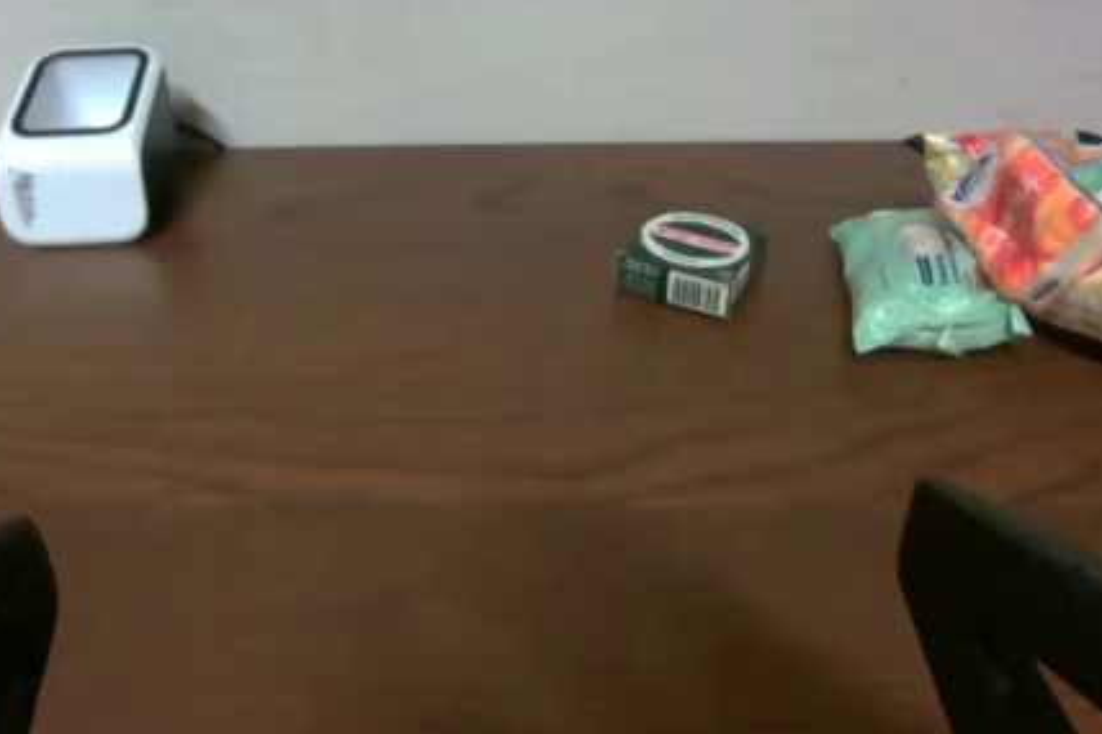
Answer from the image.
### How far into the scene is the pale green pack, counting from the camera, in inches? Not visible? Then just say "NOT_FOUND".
15.2

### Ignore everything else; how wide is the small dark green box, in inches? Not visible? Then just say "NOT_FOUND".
2.5

